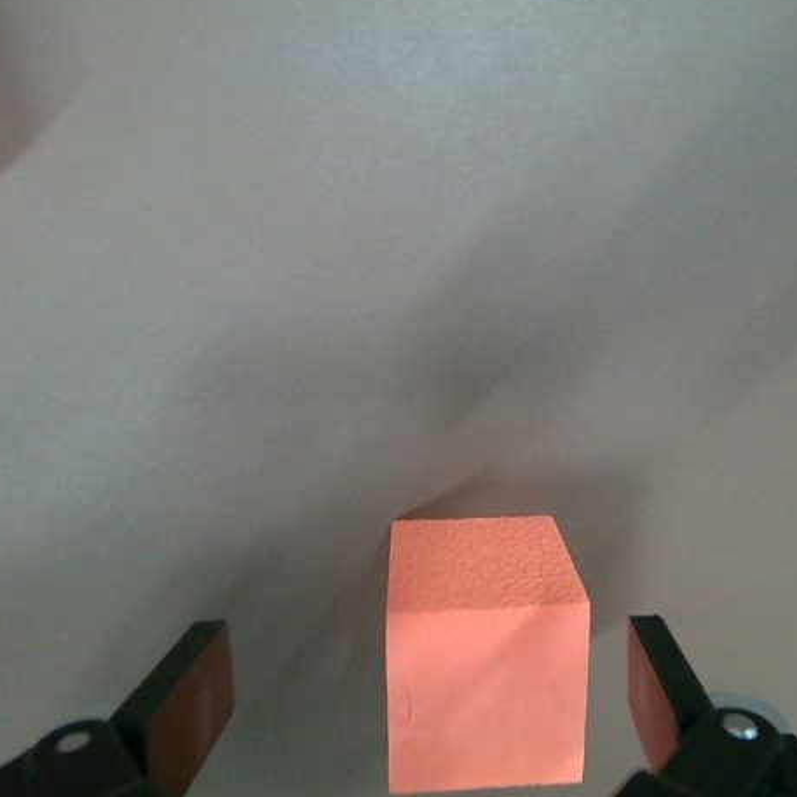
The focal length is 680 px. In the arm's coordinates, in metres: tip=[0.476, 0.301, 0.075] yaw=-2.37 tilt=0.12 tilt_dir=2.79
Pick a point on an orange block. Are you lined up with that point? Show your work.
Orange block: pixel (485, 595)
Spot straight below the gripper: (432, 588)
Offset right in the image ≈ 0.014 m
Offset up in the image ≈ -0.004 m
Image right, in the arm's axes = (cos(yaw), sin(yaw)) = (cos(-2.37), sin(-2.37)) = (-0.717, -0.697)
Image up, in the arm's axes = (-sin(yaw), cos(yaw)) = (0.697, -0.717)
Move = offset right · image right + offset up · image up = 0.014 · (-0.717, -0.697) + (-0.004) · (0.697, -0.717) = (-0.013, -0.007) m
Target = tip + move = (0.476, 0.301) + (-0.013, -0.007) = (0.463, 0.294) m
Length of the move = √((-0.013)² + (-0.007)²) = 0.015 m
Lined up (within 0.02 m)? 0.015 < 0.02, so yes
